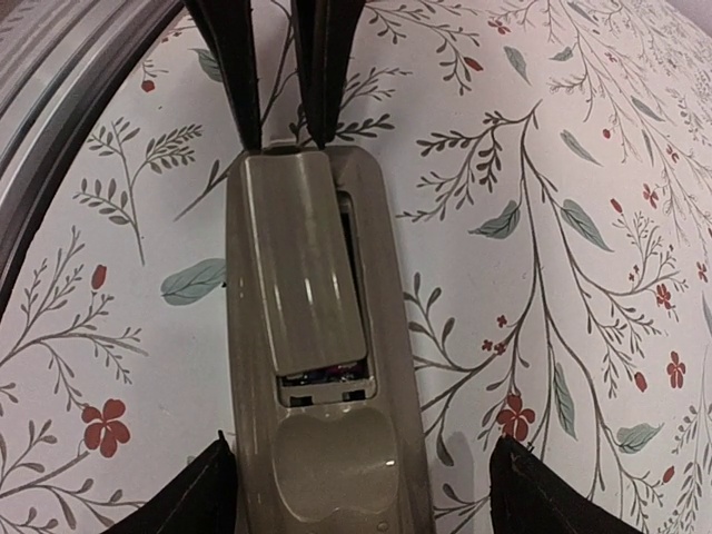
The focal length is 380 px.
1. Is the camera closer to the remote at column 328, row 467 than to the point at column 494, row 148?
yes
